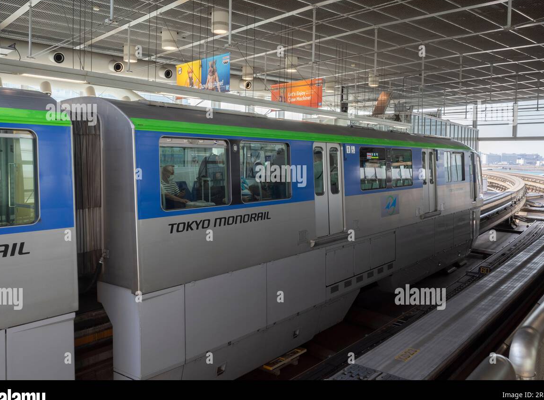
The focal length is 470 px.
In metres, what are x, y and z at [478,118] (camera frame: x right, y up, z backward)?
(16.23, 6.42, -36.68)

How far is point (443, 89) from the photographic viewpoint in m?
29.1

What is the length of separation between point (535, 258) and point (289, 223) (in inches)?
274

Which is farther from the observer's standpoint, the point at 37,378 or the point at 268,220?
the point at 268,220

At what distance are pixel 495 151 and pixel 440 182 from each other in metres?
27.2

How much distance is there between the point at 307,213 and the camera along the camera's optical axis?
7621 mm

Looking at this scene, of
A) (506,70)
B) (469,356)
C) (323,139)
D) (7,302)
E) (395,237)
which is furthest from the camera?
(506,70)

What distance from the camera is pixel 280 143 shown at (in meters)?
7.23

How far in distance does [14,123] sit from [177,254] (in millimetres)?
2189

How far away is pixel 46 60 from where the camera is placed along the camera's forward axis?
18491 mm

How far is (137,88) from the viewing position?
6965 mm

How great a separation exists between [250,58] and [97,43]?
20.4ft

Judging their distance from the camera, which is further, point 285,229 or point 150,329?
point 285,229

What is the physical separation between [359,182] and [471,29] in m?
9.70

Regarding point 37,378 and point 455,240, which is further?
point 455,240

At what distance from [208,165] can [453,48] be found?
15275mm

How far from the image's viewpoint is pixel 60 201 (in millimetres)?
4812

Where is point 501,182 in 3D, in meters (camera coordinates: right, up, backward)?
(17.25, 1.35, -35.13)

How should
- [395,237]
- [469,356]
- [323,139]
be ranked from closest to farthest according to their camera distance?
1. [469,356]
2. [323,139]
3. [395,237]

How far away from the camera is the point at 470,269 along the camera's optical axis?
39.2ft

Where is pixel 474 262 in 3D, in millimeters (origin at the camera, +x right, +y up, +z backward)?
(6248, -1939, -14452)

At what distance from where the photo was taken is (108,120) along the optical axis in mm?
5558

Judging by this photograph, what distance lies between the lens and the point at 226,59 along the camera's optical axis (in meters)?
13.0
